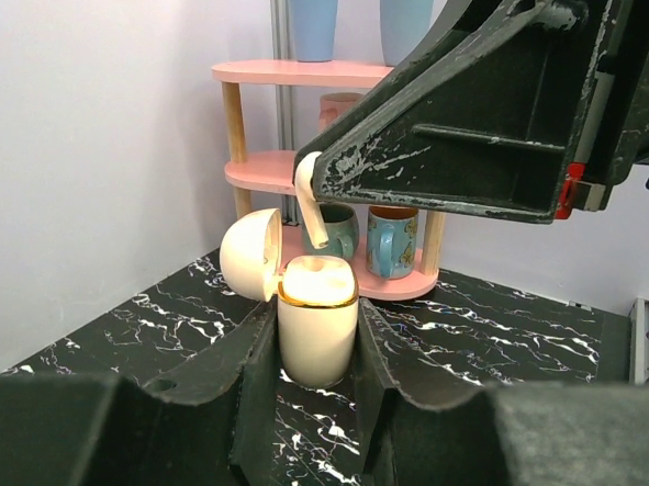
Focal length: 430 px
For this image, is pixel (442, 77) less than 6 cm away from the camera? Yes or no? no
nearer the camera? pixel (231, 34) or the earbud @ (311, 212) the earbud @ (311, 212)
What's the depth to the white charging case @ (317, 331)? 11.0 cm
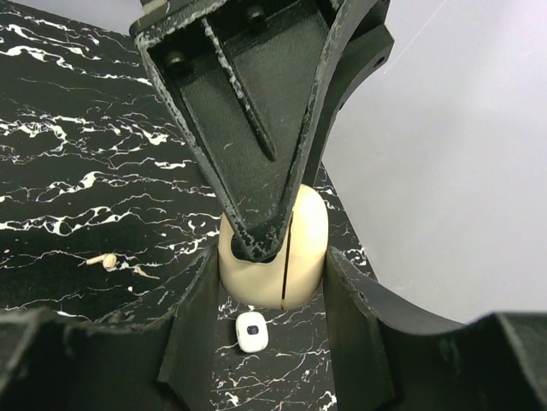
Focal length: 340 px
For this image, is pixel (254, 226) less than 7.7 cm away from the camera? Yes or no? no
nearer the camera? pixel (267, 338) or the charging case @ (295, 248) the charging case @ (295, 248)
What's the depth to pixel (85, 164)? 45.3 cm
